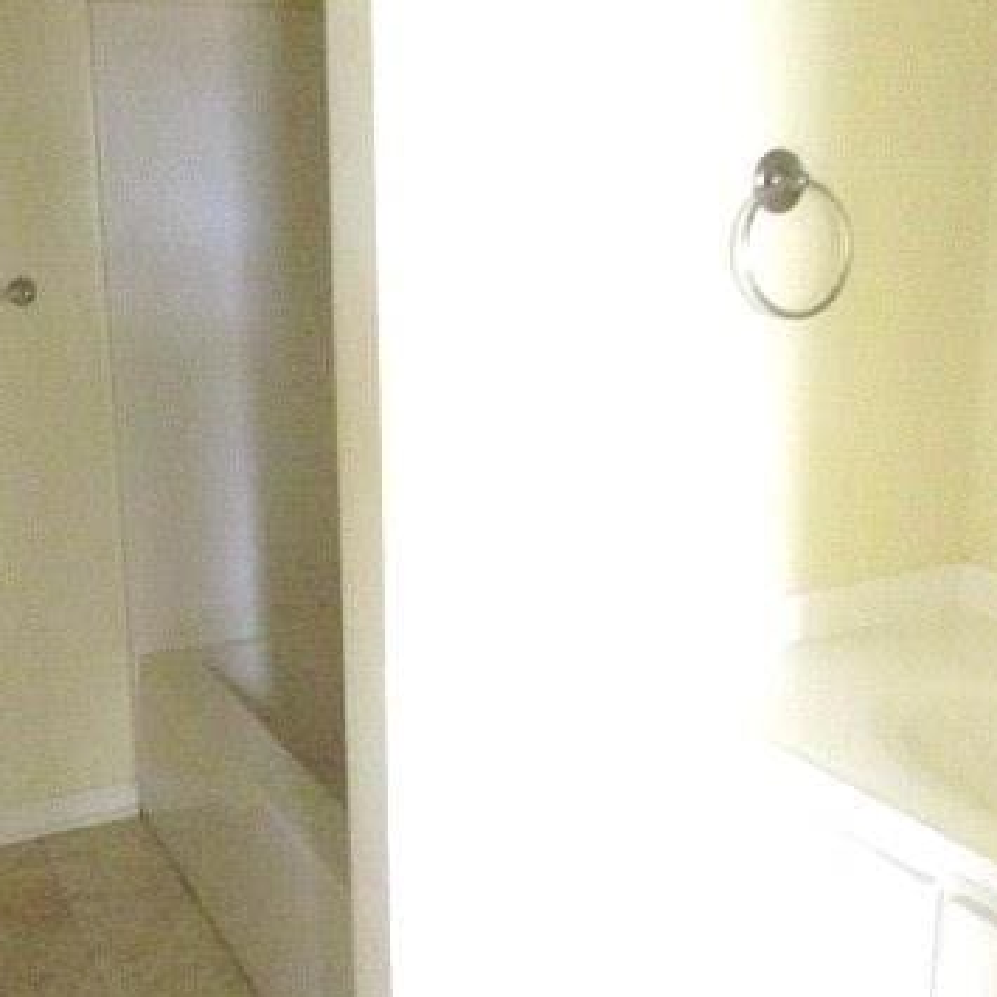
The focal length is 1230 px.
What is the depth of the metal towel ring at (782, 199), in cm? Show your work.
Endpoints: (787, 147), (787, 322)
Actual span ≈ 21.3 cm
Span in pixels = 322 - 147 = 175 px
Depth = focal length · actual span / span in pixels = 1230 · 21.3 / 175 = 149.7 cm
